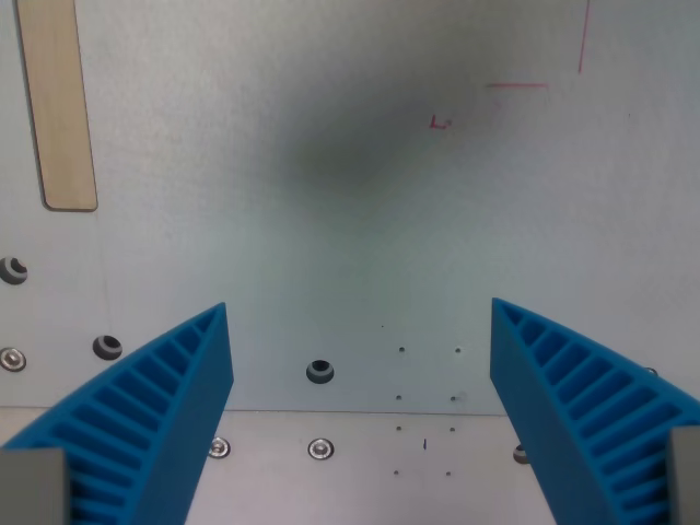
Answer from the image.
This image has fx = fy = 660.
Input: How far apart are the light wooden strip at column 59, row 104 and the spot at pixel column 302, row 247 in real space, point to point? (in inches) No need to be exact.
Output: 6 in
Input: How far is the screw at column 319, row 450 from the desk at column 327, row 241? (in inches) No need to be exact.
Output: 6 in
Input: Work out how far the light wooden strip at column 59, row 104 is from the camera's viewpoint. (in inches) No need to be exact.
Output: 14 in
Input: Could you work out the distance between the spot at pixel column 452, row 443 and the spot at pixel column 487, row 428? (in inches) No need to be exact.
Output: 1 in
